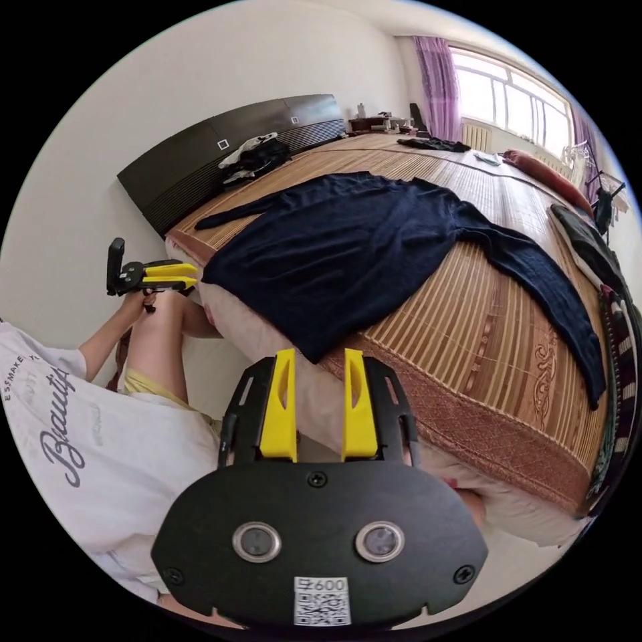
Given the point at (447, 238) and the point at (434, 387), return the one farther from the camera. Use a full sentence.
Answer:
Of the point at (447, 238) and the point at (434, 387), the one farther from the camera is the point at (447, 238).
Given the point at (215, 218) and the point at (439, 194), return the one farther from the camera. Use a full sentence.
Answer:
Of the point at (215, 218) and the point at (439, 194), the one farther from the camera is the point at (215, 218).
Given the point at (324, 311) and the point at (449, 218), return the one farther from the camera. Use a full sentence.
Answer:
Of the point at (324, 311) and the point at (449, 218), the one farther from the camera is the point at (449, 218).
